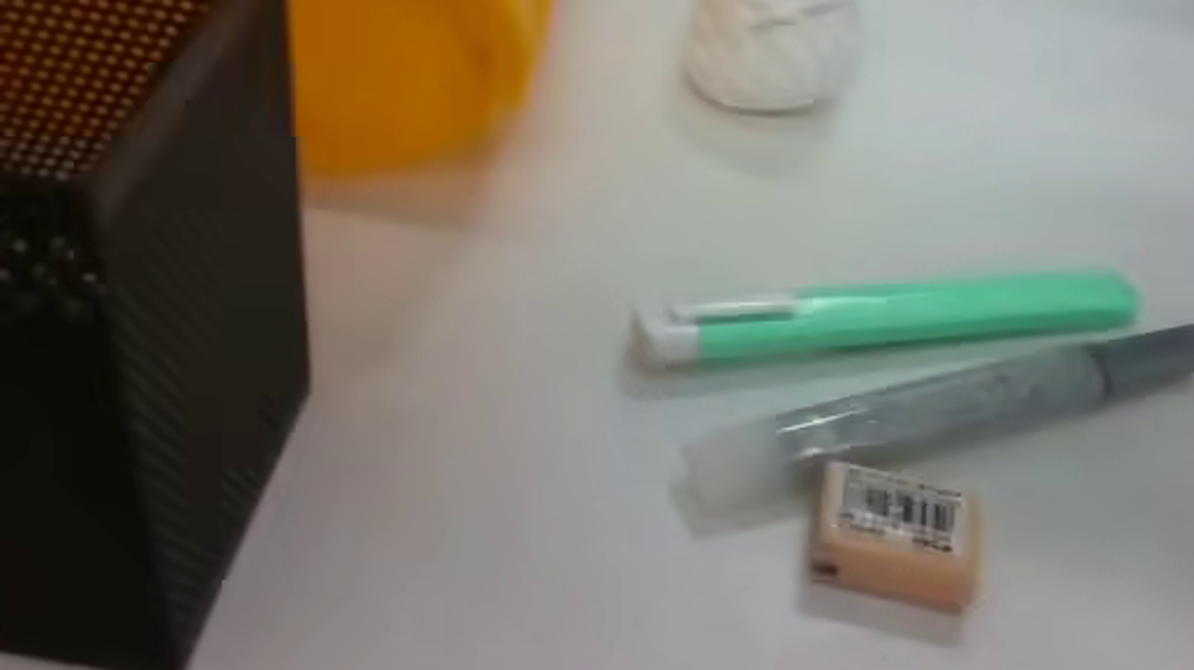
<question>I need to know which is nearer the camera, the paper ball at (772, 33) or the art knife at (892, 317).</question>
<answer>art knife</answer>
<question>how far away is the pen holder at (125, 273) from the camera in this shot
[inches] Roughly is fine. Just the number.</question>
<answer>7</answer>
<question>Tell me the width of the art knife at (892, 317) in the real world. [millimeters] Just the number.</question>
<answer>14</answer>
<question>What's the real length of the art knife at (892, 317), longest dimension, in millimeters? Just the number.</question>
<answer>122</answer>
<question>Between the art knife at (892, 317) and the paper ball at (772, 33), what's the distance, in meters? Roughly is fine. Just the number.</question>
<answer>0.14</answer>
